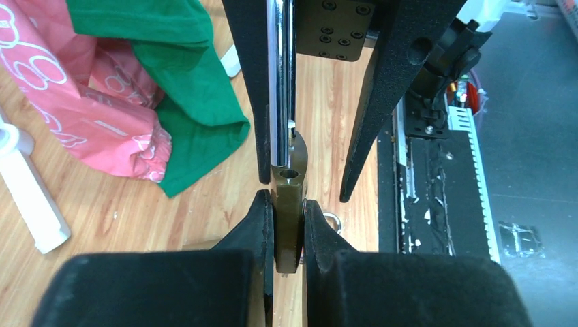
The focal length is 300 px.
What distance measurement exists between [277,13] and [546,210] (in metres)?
0.503

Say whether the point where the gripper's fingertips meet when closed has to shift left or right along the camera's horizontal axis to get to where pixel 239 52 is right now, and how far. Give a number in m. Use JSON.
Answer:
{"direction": "left", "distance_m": 0.020}

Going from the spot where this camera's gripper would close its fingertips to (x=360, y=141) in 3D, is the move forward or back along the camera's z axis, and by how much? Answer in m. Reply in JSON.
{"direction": "back", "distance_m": 0.021}

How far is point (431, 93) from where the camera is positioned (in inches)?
18.41

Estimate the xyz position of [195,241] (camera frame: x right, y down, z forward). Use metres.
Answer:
(-0.126, 0.096, 0.377)

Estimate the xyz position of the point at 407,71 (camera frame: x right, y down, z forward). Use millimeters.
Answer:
(42, -35, 109)

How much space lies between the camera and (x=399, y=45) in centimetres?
10.3

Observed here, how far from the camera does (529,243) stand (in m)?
0.395

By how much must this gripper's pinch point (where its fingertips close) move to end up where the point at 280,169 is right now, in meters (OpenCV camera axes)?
(-0.005, -0.017, -0.036)

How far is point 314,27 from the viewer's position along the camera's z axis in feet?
0.474

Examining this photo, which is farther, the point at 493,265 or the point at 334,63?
the point at 334,63

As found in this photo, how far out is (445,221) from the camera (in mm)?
404

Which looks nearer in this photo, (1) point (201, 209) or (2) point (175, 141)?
(1) point (201, 209)

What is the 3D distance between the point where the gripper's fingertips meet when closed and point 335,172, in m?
0.289

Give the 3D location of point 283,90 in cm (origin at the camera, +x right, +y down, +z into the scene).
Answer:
(-0.4, -2.7, 10.3)

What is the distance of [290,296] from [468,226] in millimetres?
260

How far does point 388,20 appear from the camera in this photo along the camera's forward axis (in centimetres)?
10.4

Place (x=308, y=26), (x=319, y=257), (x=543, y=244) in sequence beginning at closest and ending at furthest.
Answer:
(x=319, y=257)
(x=308, y=26)
(x=543, y=244)

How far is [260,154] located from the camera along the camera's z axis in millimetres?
142

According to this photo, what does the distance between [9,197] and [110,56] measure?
9.45 inches

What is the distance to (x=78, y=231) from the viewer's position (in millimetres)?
374

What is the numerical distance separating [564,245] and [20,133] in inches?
30.11

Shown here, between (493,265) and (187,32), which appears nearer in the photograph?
(493,265)

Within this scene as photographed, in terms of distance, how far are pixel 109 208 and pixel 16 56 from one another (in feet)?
0.742

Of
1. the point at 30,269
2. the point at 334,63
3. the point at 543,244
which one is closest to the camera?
the point at 30,269

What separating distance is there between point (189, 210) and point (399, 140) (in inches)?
12.97

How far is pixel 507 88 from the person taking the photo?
0.520 meters
